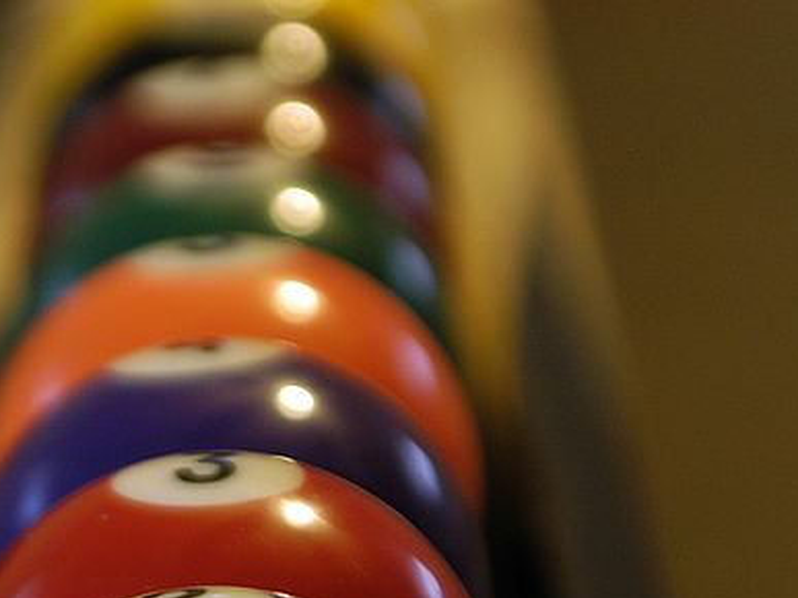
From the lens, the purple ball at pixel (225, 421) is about 36.5 cm away.
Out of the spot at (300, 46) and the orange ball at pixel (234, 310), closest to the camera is the orange ball at pixel (234, 310).
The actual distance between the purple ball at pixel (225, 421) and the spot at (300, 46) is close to 14.5 cm.
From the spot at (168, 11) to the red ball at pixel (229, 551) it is 18.7 cm.
